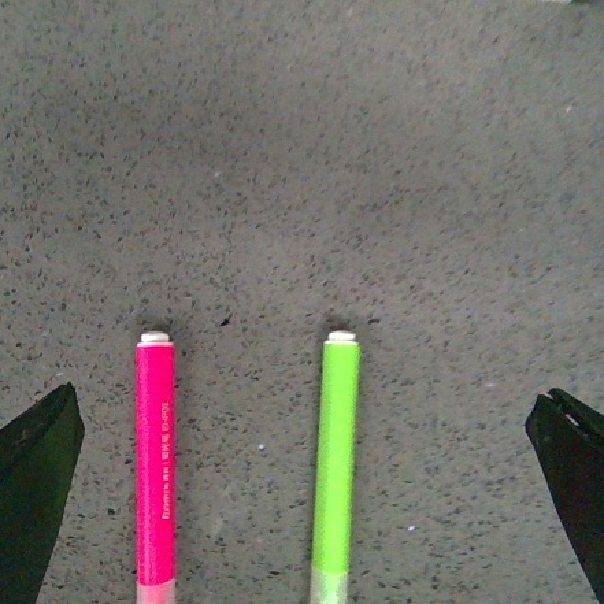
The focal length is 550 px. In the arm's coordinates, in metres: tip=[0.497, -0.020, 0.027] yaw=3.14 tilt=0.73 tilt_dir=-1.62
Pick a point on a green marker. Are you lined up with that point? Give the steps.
Green marker: pixel (341, 354)
Going straight down, the gripper lands at: (254, 397)
Gap right in the image ≈ 0.037 m
Gap up in the image ≈ 0.019 m
Image right, in the arm's axes = (cos(yaw), sin(yaw)) = (cos(3.14), sin(3.14)) = (-1.000, 0.002)
Image up, in the arm's axes = (-sin(yaw), cos(yaw)) = (-0.002, -1.000)
Move = gap right * image right + gap up * image up = 0.037 * (-1.000, 0.002) + 0.019 * (-0.002, -1.000) = (-0.037, -0.019) m
Goal = tip + move = (0.497, -0.020) + (-0.037, -0.019) = (0.460, -0.039) m
Length of the move = sqrt((-0.037)^2 + (-0.019)^2) = 0.042 m
Lined up (within 0.02 m)? 0.042 >= 0.02, so no
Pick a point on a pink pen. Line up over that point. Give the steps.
Pink pen: pixel (156, 377)
Going straight down, the gripper lands at: (254, 397)
Gap right in the image ≈ -0.040 m
Gap up in the image ≈ 0.008 m
Image right, in the arm's axes = (cos(yaw), sin(yaw)) = (cos(3.14), sin(3.14)) = (-1.000, 0.002)
Image up, in the arm's axes = (-sin(yaw), cos(yaw)) = (-0.002, -1.000)
Move = gap right * image right + gap up * image up = -0.040 * (-1.000, 0.002) + 0.008 * (-0.002, -1.000) = (0.040, -0.008) m
Goal = tip + move = (0.497, -0.020) + (0.040, -0.008) = (0.537, -0.028) m
Length of the move = sqrt(0.040^2 + (-0.008)^2) = 0.041 m
Lined up already (within 0.02 m)? 0.041 >= 0.02, so no
